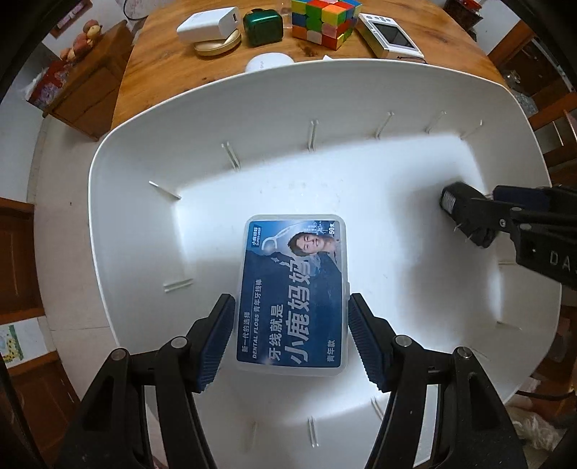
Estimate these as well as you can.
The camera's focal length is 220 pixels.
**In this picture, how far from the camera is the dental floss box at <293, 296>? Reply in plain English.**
Looking through the camera, the dental floss box at <293, 296> is about 10.4 cm away.

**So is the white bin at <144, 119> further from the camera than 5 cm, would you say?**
Yes

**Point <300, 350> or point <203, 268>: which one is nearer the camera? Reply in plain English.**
Of point <300, 350> and point <203, 268>, the lower depth value goes to point <300, 350>.

